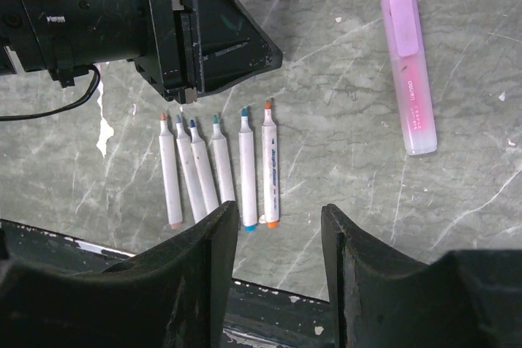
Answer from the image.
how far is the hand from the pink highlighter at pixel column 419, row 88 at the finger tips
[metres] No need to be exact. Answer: Around 0.15 metres.
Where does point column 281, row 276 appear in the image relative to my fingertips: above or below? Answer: Below.
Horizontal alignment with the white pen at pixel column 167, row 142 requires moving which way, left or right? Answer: Left.
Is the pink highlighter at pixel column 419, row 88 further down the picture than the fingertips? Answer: No.
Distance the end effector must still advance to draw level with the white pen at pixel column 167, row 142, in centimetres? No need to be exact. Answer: Around 12 centimetres.
